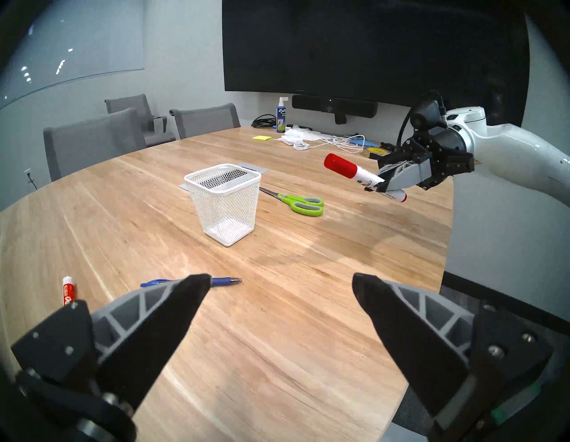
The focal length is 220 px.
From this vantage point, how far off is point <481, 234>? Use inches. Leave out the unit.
39.6
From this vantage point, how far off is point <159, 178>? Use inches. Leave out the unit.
23.9
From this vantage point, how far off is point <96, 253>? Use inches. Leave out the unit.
13.1
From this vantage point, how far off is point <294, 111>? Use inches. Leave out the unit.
53.2
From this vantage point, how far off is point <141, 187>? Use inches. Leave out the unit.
21.9
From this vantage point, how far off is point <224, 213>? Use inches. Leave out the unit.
12.6
